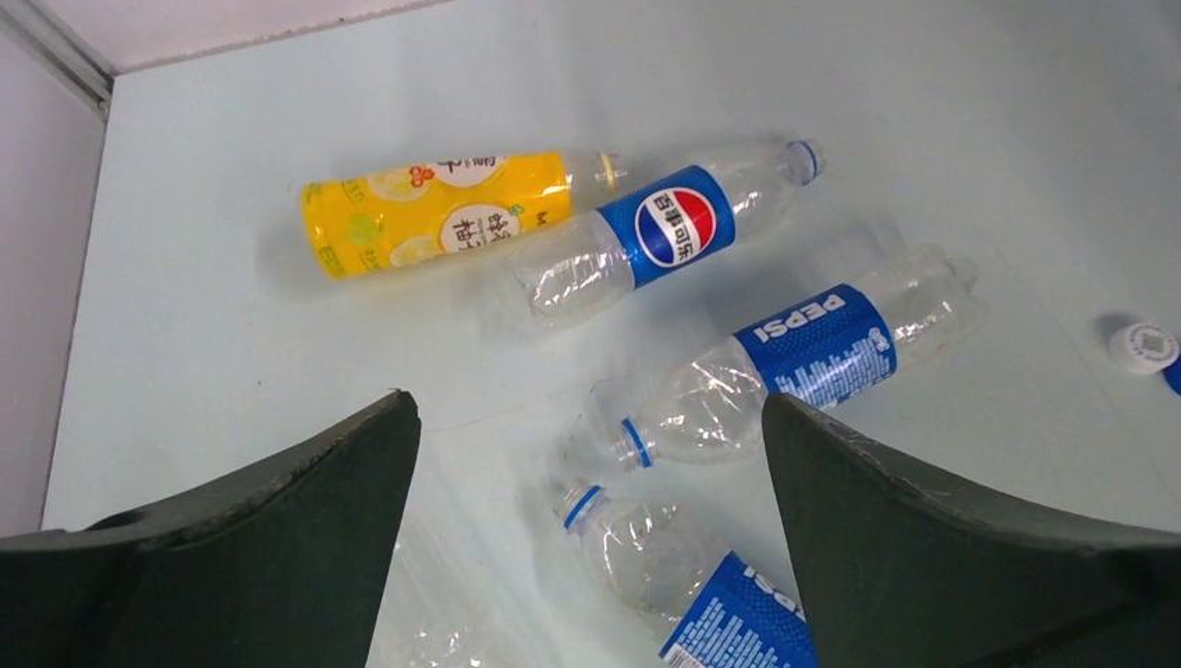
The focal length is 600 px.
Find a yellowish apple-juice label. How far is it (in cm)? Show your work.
Pixel: (387, 219)
Edges: (308, 234), (566, 186)
Size in the image = √((566 − 308)² + (234 − 186)²) = 262 px
Physical size ≈ 16.7 cm
Depth = focal length × physical size ÷ size in the image = 600 × 16.7 ÷ 262 = 38.2 cm
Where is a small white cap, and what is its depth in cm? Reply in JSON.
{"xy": [1142, 347], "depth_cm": 35.6}
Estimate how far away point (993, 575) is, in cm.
6.5
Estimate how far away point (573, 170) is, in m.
0.41
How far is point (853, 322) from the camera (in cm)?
33.3
